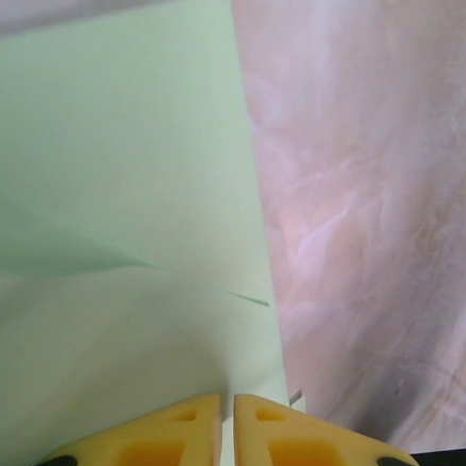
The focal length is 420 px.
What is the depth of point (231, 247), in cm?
8.4
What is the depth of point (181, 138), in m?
0.069
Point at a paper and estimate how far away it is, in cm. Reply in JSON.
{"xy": [70, 214], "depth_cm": 6.0}
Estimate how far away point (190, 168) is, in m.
0.072
